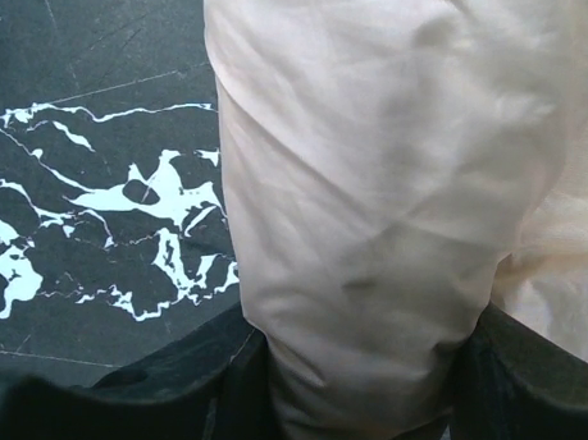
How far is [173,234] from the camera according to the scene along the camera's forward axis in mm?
161

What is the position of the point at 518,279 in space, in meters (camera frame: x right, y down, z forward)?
(0.051, 0.014, 0.120)

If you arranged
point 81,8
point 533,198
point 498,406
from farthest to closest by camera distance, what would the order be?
1. point 81,8
2. point 533,198
3. point 498,406

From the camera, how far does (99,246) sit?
0.543 ft

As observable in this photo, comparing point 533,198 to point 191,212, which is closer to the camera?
point 533,198

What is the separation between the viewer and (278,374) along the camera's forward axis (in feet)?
0.33

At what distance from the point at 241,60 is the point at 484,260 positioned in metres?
0.05

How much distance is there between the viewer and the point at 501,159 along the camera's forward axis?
0.08 metres

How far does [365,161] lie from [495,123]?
2.0 cm

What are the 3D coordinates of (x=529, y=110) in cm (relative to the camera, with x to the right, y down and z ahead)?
(3.4, -1.6, 7.7)

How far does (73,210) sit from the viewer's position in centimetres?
16.4

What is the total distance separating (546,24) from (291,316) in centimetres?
6.2

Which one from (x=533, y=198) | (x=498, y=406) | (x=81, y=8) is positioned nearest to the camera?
(x=498, y=406)

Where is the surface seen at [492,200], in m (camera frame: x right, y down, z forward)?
(0.031, -0.003, 0.084)

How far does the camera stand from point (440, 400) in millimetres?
106

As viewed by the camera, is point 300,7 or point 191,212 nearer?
point 300,7

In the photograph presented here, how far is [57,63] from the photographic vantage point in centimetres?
15.3

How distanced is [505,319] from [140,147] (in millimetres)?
105

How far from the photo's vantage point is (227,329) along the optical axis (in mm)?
101

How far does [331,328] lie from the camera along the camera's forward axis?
96 millimetres

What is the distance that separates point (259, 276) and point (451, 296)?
0.03 m

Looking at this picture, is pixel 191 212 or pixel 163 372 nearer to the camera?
pixel 163 372

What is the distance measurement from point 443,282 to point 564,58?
40 mm
